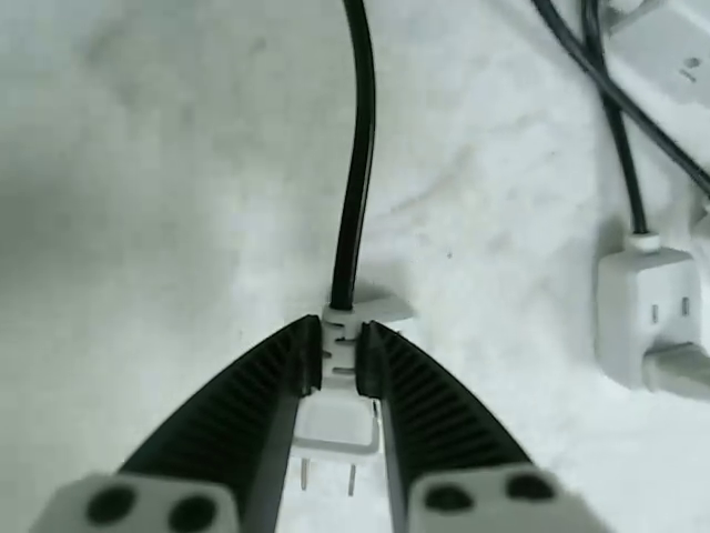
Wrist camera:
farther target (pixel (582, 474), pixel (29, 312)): pixel (582, 474)
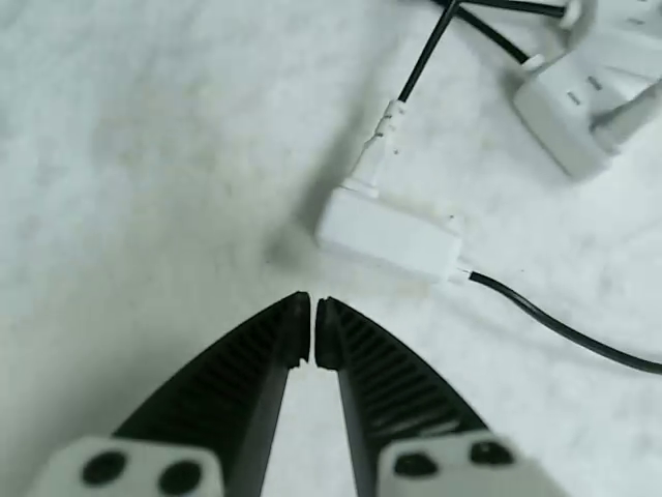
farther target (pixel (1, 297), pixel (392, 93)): pixel (392, 93)
